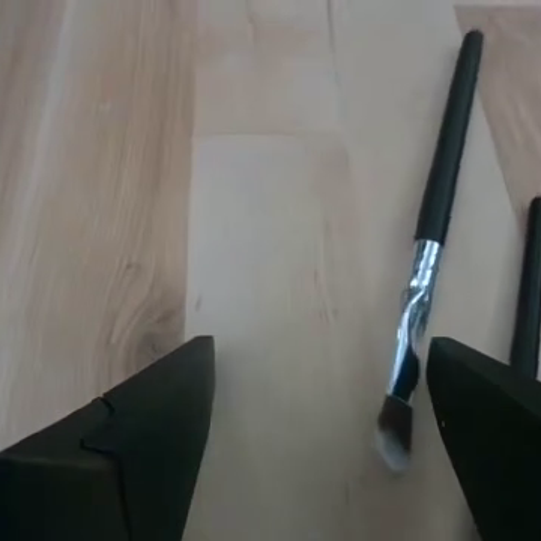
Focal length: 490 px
finger alignment to the brush located at <395, 420> (metres): right by 0.014, down by 0.012
depth at the brush located at <395, 420> (metres): 0.108
